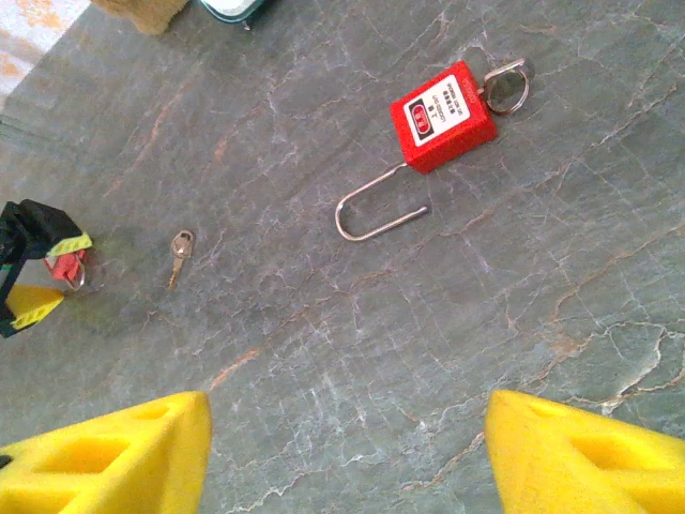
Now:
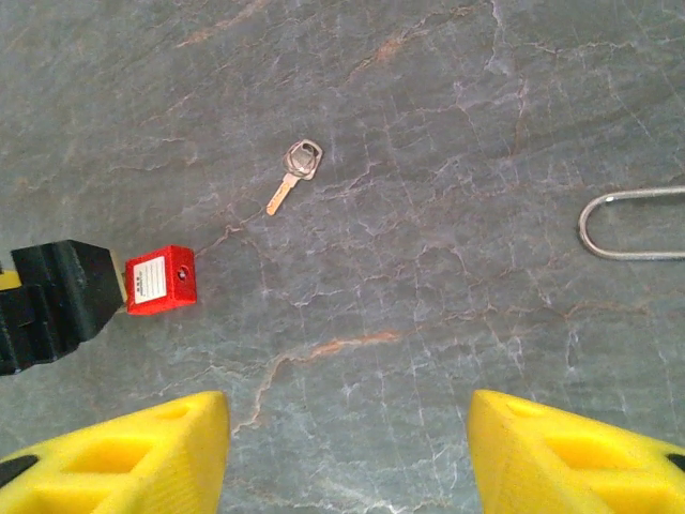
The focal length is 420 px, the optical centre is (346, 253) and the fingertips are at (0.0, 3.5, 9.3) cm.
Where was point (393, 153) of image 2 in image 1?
[233, 220]
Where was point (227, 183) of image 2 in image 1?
[144, 281]
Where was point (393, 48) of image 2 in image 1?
[222, 149]
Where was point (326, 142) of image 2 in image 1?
[195, 228]
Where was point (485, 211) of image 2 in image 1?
[289, 238]
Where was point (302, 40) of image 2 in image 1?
[172, 164]
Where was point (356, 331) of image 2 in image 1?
[233, 357]
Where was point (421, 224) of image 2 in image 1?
[256, 263]
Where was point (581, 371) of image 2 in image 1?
[365, 329]
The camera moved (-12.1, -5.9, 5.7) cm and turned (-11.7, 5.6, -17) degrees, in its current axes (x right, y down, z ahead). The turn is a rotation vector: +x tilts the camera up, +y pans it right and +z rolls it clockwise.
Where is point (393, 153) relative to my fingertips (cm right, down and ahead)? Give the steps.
In image 1: (233, 220)
Lens distortion: small
Corrected for the turn = (233, 220) rotated by (11.7, -5.6, 17) degrees = (211, 89)
Shift in x = 211 - 393 = -182 px
Pixels from centre = 211 - 346 = -135 px
Depth = (focal length * move right - pixels from centre * move ahead) / shift = (420 * (-12.1) - (-135) * 5.7) / (-182) = (-5082 - (-769.5)) / (-182) = -4312.5 / (-182) = 23.7 cm
Right of the camera = (x - centre x) * depth / focal length = (393 - 346) * 23.7 / 420 = 2.7 cm
Down from the camera = (y - centre y) * depth / focal length = (153 - 253) * 23.7 / 420 = -5.6 cm
Offset = (right, down, depth) - fingertips = (2.7, -5.6, 23.7) - (0.0, 3.5, 9.3) = (2.7, -9.1, 14.4) cm
Would the fingertips close on that exact spot? no
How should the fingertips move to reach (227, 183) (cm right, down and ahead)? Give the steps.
In image 1: (144, 281)
Lens distortion: small
Corrected for the turn = (144, 281) rotated by (11.7, -5.6, 17) degrees = (100, 123)
Shift in x = 100 - 227 = -127 px
Pixels from centre = 100 - 346 = -246 px
Depth = (focal length * move right - pixels from centre * move ahead) / shift = (420 * (-12.1) - (-246) * 5.7) / (-127) = (-5082 - (-1402.2)) / (-127) = -3679.8 / (-127) = 29.0 cm
Right of the camera = (x - centre x) * depth / focal length = (227 - 346) * 29.0 / 420 = -8.2 cm
Down from the camera = (y - centre y) * depth / focal length = (183 - 253) * 29.0 / 420 = -4.8 cm
Offset = (right, down, depth) - fingertips = (-8.2, -4.8, 29.0) - (0.0, 3.5, 9.3) = (-8.2, -8.3, 19.7) cm
Would the fingertips close on that exact spot? no
